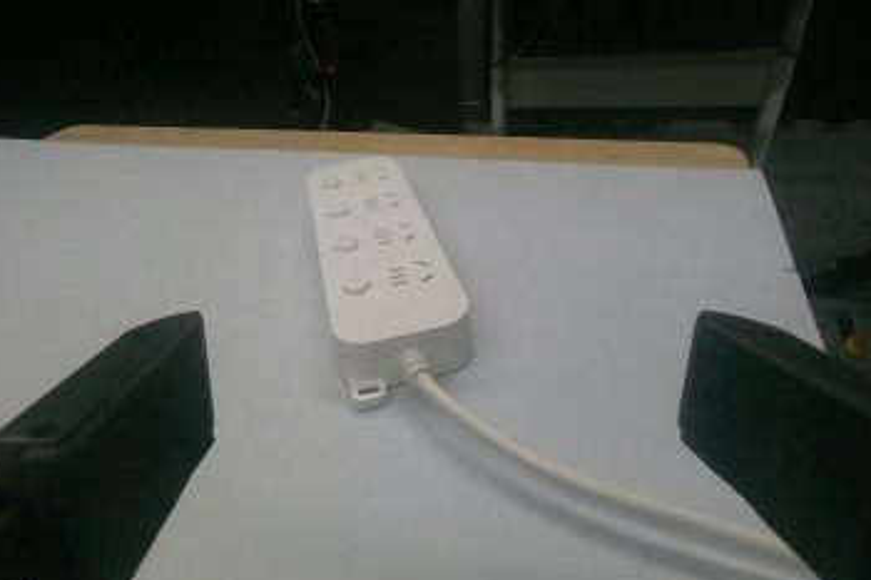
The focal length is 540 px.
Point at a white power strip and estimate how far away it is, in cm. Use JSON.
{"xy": [396, 302], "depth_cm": 26.6}
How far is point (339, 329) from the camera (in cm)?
25.5
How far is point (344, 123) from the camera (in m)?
2.21
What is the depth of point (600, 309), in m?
0.29
